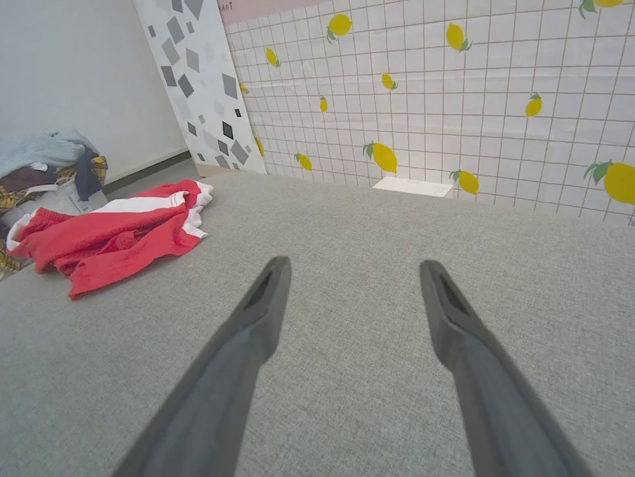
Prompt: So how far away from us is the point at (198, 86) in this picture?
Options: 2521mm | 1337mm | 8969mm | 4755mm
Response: 1337mm

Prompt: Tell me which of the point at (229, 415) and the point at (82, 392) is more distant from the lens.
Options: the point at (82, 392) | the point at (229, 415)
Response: the point at (82, 392)

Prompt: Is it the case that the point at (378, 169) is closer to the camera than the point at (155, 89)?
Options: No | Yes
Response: Yes

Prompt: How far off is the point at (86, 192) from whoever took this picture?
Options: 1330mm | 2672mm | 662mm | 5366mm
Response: 1330mm

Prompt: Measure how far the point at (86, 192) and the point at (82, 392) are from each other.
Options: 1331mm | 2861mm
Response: 1331mm

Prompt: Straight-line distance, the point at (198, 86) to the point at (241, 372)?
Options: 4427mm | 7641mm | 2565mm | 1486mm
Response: 1486mm

